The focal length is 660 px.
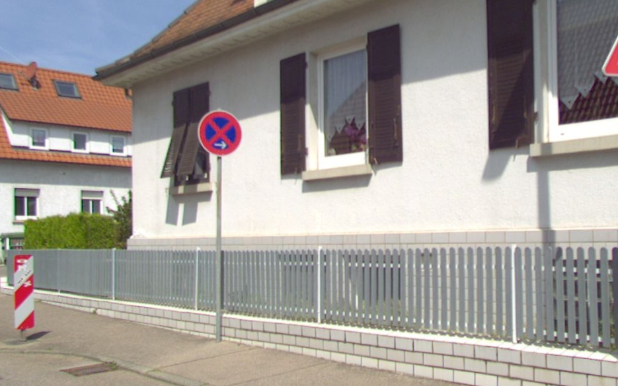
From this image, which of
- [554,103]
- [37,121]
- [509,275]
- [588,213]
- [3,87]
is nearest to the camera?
[509,275]

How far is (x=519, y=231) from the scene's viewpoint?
6807 millimetres

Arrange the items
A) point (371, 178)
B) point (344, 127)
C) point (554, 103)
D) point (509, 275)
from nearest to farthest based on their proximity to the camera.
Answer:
point (509, 275) < point (554, 103) < point (371, 178) < point (344, 127)

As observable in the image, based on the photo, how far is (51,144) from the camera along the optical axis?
1231 inches

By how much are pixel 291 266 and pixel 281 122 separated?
2.58 metres

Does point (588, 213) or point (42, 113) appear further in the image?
point (42, 113)

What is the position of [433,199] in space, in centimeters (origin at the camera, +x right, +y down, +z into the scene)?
(148, 8, 771)

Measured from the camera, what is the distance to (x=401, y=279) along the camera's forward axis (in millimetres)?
7452

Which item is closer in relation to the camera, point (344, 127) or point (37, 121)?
point (344, 127)

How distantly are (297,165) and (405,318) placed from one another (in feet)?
11.2

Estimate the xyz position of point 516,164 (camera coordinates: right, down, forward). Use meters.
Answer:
(2.22, -0.30, 6.90)

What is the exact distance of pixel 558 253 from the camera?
21.1 ft

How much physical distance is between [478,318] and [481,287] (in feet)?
3.82

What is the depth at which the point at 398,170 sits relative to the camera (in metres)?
8.12

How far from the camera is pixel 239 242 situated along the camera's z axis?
10.4 m

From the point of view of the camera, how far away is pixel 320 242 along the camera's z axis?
901 centimetres

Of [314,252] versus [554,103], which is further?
[314,252]

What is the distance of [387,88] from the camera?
8.27 m

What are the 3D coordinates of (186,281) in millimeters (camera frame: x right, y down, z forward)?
(-1790, 1282, 9866)

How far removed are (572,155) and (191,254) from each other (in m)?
6.91

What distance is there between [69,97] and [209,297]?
30629mm

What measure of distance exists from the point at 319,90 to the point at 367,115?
4.04ft

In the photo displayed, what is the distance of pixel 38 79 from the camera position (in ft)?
115
